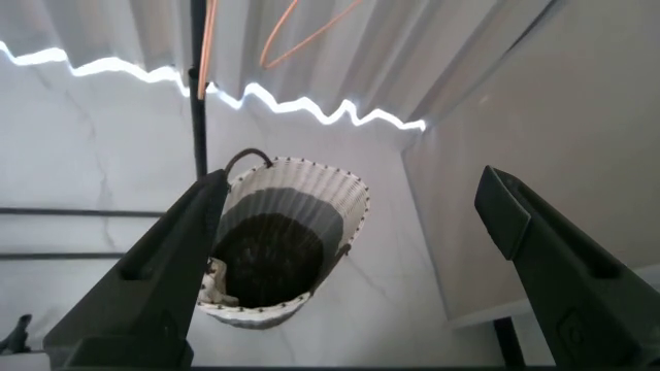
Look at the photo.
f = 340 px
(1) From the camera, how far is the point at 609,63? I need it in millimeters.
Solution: 890 mm
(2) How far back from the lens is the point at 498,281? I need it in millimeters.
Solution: 1107 mm
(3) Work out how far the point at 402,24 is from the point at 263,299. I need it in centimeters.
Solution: 105 cm
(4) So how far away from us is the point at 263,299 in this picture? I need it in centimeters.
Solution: 109 cm
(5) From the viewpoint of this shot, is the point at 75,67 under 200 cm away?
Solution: yes
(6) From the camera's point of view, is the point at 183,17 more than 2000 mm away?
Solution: no
